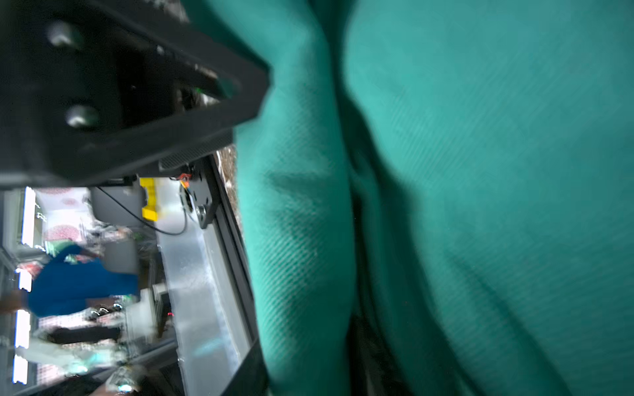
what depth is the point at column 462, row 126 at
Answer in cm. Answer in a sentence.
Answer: From the viewpoint of this photo, the point at column 462, row 126 is 5.4 cm away.
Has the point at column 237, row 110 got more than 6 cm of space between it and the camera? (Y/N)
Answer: Y
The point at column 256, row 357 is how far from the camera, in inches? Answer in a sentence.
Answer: The point at column 256, row 357 lies at roughly 2.8 in from the camera.
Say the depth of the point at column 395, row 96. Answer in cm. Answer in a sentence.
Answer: The point at column 395, row 96 is at a depth of 6.4 cm.
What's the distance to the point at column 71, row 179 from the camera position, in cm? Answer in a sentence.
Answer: The point at column 71, row 179 is at a depth of 6.9 cm.
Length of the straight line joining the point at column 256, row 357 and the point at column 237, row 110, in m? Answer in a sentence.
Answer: The point at column 256, row 357 and the point at column 237, row 110 are 0.081 m apart.
